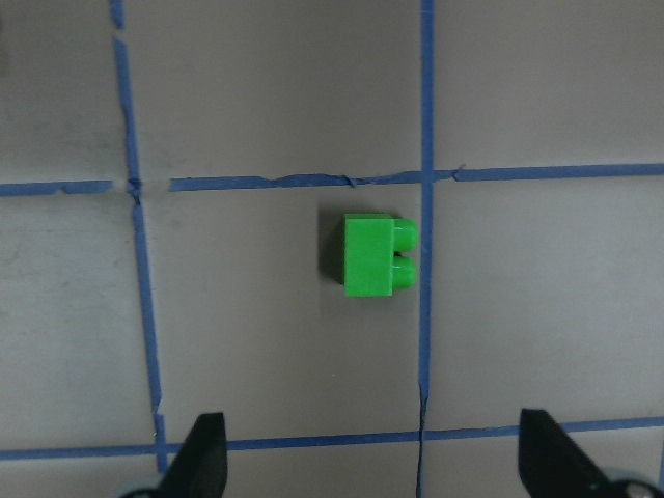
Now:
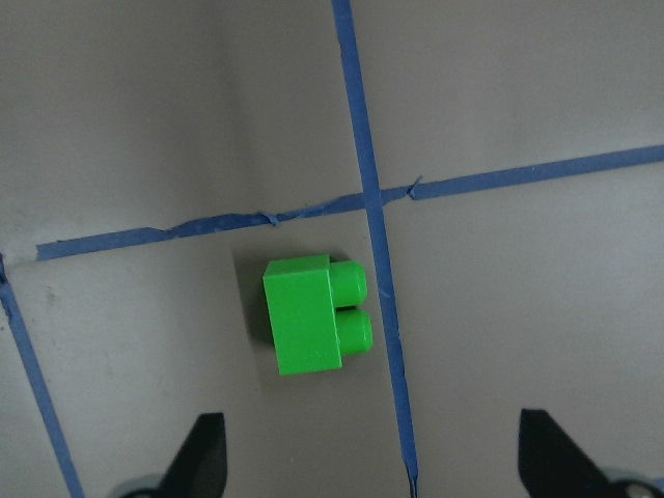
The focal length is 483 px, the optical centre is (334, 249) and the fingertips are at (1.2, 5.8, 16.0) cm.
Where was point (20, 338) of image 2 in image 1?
[139, 251]
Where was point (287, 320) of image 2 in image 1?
[358, 253]
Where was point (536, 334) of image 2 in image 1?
[531, 293]
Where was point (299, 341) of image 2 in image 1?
[364, 271]
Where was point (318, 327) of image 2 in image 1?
[380, 262]
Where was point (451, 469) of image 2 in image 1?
[454, 395]
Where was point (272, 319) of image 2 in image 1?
[346, 250]
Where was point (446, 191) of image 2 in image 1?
[480, 177]
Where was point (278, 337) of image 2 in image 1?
[349, 266]
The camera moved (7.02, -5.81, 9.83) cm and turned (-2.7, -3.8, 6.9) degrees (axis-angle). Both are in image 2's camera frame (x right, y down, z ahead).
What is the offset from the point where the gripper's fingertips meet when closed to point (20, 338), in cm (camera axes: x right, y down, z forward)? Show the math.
In image 1: (139, 251)
Lens distortion: small
Corrected for the turn = (139, 251) rotated by (2.7, 3.8, -6.9) degrees = (176, 249)
Parallax in x = 176 - 20 = 156 px
Pixels from centre = 176 - 334 = -158 px
Depth = (focal length × move right - pixels from centre × move ahead) / parallax = (483 × 7.02 - (-158) × 9.83) / 156 = (3390.66 - (-1553.14)) / 156 = 4943.8 / 156 = 31.7 cm
Right of the camera = (x - centre x) × depth / focal length = (20 - 334) × 31.7 / 483 = -20.6 cm
Down from the camera = (y - centre y) × depth / focal length = (338 - 249) × 31.7 / 483 = 5.8 cm
From the fingertips = (right, down, depth) - fingertips = (-20.6, 5.8, 31.7) - (1.2, 5.8, 16.0) = (-21.8, 0.0, 15.7) cm
Between the fingers? no
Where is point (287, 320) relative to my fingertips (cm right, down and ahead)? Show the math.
In image 1: (358, 253)
Lens distortion: small
Corrected for the turn = (358, 253) rotated by (2.7, 3.8, -6.9) degrees = (389, 225)
Parallax in x = 389 - 287 = 102 px
Pixels from centre = 389 - 334 = 55 px
Depth = (focal length × move right - pixels from centre × move ahead) / parallax = (483 × 7.02 - 55 × 9.83) / 102 = (3390.66 - 540.65) / 102 = 2850.01 / 102 = 27.9 cm
Right of the camera = (x - centre x) × depth / focal length = (287 - 334) × 27.9 / 483 = -2.7 cm
Down from the camera = (y - centre y) × depth / focal length = (320 - 249) × 27.9 / 483 = 4.1 cm
From the fingertips = (right, down, depth) - fingertips = (-2.7, 4.1, 27.9) - (1.2, 5.8, 16.0) = (-3.9, -1.7, 11.9) cm
Between the fingers? no
